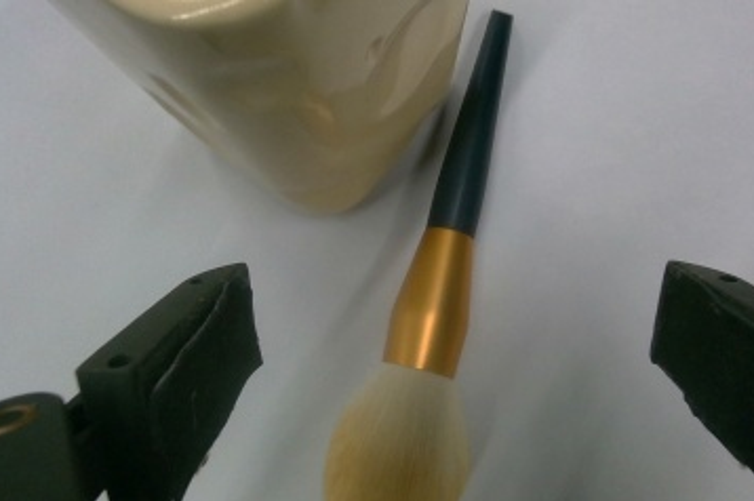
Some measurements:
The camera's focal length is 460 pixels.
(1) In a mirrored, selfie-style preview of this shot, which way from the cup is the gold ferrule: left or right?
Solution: Left
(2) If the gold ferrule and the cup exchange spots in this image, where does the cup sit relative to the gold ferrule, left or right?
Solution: Right
